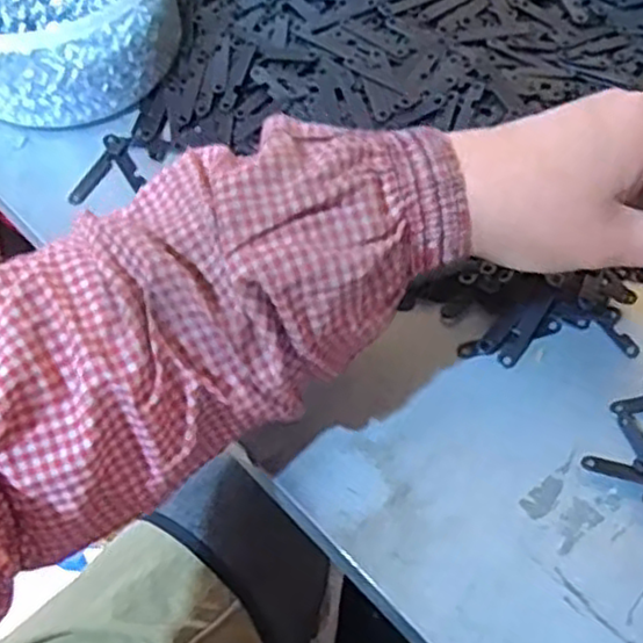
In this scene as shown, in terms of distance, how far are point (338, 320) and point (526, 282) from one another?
13.3 centimetres

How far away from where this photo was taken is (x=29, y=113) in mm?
488

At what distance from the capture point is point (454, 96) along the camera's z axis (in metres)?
0.46

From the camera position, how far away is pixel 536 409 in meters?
0.38

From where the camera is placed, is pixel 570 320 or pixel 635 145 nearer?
pixel 635 145

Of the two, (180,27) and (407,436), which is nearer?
(407,436)

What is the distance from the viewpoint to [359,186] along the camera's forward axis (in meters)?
0.30

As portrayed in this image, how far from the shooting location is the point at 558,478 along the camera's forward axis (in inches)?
14.09

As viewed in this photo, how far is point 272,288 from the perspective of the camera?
284mm

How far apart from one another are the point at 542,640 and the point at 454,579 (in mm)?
43

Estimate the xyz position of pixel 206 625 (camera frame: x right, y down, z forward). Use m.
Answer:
(-0.072, 0.192, 0.499)

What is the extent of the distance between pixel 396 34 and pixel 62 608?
420mm

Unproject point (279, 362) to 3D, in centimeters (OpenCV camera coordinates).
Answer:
(-1.5, 1.6, 30.1)

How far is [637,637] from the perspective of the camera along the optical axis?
318 mm

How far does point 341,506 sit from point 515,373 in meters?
0.11

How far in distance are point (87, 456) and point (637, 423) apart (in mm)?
242

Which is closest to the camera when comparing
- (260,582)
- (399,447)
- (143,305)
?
(143,305)

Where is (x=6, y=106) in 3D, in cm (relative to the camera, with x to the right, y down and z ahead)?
(-18.2, -12.3, 48.7)

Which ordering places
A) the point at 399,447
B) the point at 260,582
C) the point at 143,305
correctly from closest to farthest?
1. the point at 143,305
2. the point at 399,447
3. the point at 260,582

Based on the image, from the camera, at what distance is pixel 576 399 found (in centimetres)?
37.8

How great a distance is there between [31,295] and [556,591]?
23.8cm

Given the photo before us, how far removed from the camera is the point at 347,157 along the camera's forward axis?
301 millimetres
